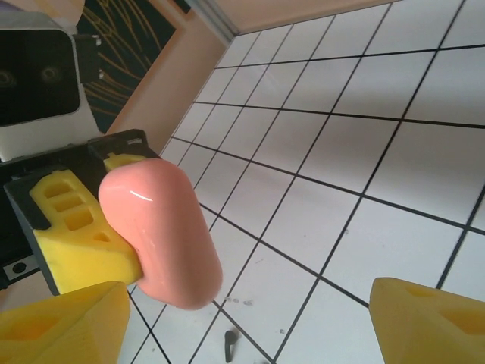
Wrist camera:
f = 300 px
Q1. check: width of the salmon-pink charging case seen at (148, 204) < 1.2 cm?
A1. no

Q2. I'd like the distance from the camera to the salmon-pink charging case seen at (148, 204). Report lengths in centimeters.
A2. 9.6

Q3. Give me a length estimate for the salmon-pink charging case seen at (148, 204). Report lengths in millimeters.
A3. 57

